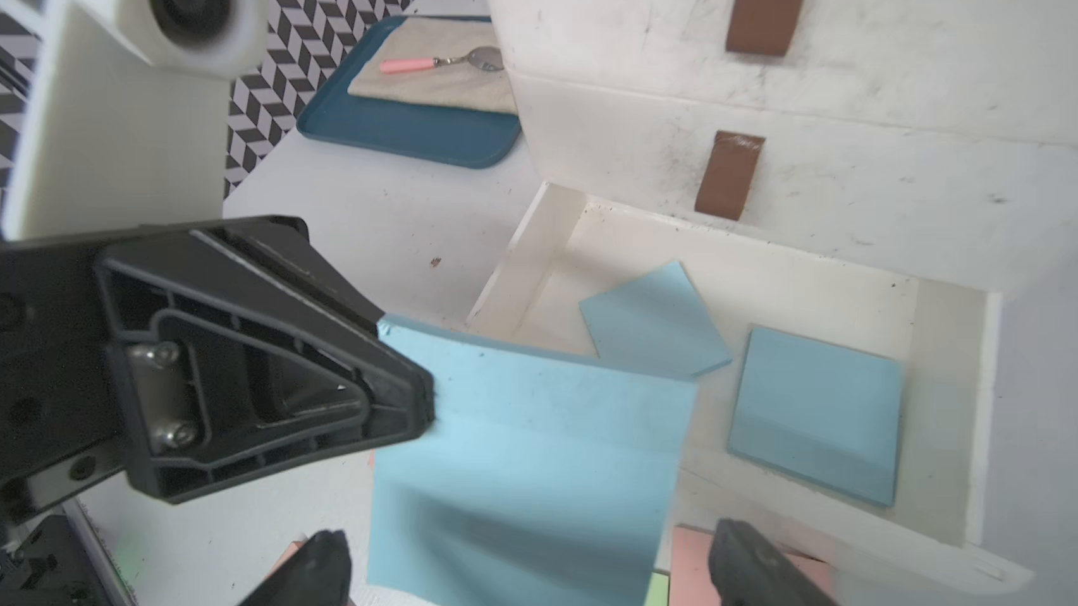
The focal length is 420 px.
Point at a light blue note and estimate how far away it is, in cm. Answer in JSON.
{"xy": [523, 501], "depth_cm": 11.0}
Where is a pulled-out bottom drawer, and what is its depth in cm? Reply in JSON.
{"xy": [587, 243], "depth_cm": 33.9}
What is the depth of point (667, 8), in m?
0.15
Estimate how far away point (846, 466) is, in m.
0.23
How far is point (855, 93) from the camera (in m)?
0.15
